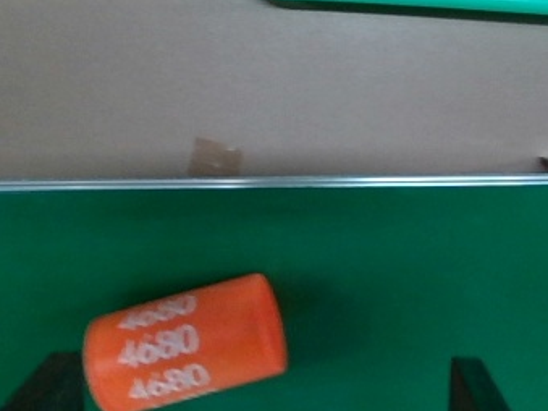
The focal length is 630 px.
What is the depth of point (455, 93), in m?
0.362
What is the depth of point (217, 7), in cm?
35.6
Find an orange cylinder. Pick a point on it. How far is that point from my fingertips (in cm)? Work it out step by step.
Where the fingertips would meet: pixel (271, 372), depth ≈ 16.4 cm
Orange cylinder: pixel (214, 337), depth ≈ 25.6 cm
Forward = object depth − fingertip depth = 25.6 − 16.4 = 9.2 cm
Right of the fingertips ≈ -3.0 cm
Down from the fingertips ≈ 1.9 cm
Total distance = √(forward² + right² + down²) = √(9.2² + (-3.0)² + 1.9²) = 9.9 cm
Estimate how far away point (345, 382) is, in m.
0.308
